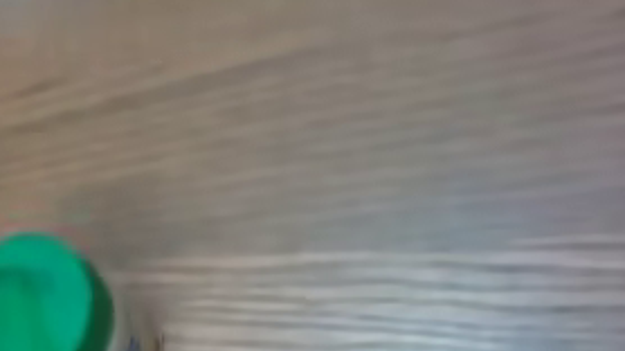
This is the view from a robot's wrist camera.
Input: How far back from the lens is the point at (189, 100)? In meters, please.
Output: 0.401
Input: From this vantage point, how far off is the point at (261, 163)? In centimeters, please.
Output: 37.8
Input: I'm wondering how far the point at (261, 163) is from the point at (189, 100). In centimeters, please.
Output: 5.9
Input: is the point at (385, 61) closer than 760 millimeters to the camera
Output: Yes
